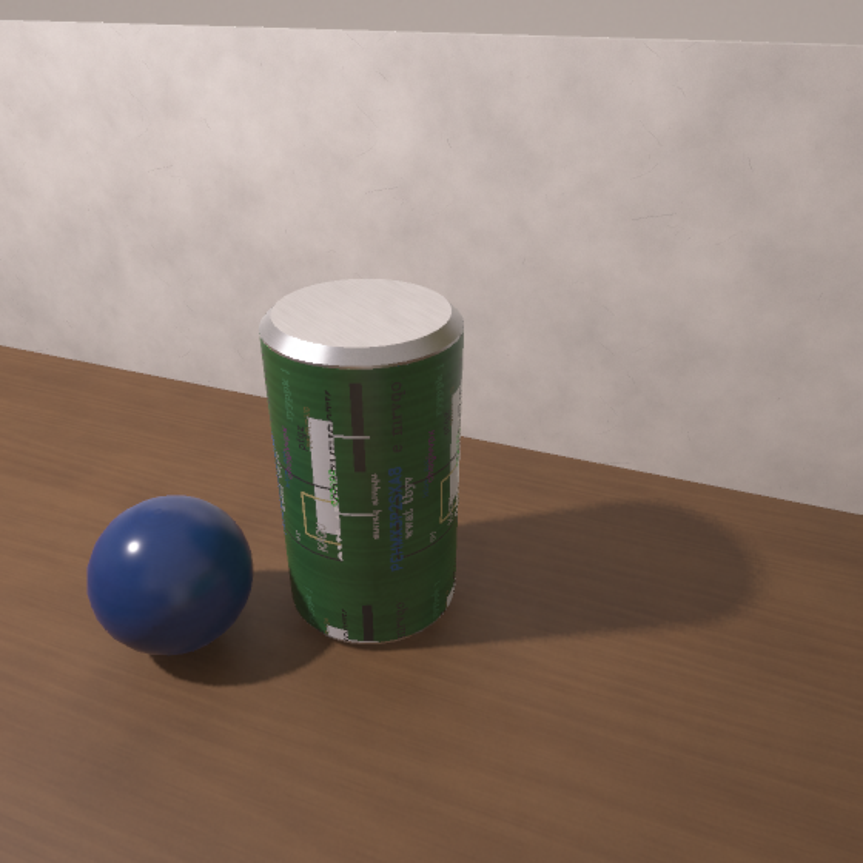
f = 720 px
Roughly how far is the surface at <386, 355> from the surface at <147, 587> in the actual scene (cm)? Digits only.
11.0
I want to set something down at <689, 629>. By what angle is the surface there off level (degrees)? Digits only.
0
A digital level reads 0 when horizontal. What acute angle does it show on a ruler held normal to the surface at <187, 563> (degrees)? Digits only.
42
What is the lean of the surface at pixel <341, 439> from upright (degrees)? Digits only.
0
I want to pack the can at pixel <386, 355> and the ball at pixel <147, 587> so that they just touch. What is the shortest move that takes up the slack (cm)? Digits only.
1.3
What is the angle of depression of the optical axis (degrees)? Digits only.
32
